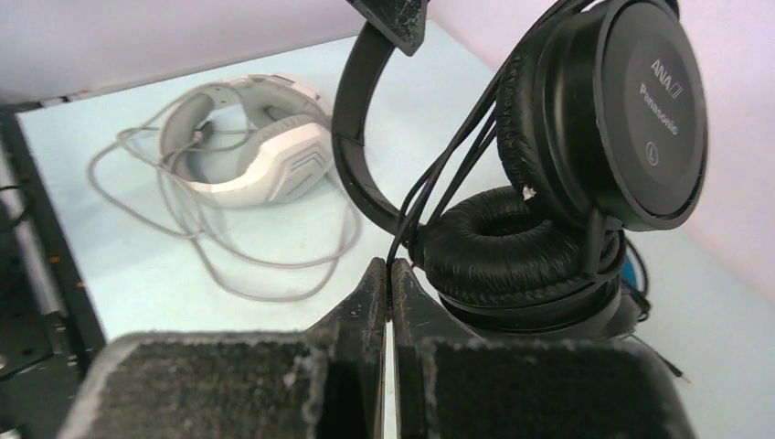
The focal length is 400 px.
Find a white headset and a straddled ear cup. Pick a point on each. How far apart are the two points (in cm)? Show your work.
White headset: at (286, 155), depth: about 41.4 cm
Straddled ear cup: at (291, 123), depth: about 42.7 cm
Gap across the image: about 3.8 cm
Depth gap = 42.7 - 41.4 = 1.3 cm
Total distance = sqrt(gap across the image^2 + depth gap^2) = sqrt(3.8^2 + 1.3^2) = 4.0 cm
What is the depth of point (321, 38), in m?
0.768
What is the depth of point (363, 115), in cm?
20.3
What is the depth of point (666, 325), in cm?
48.7
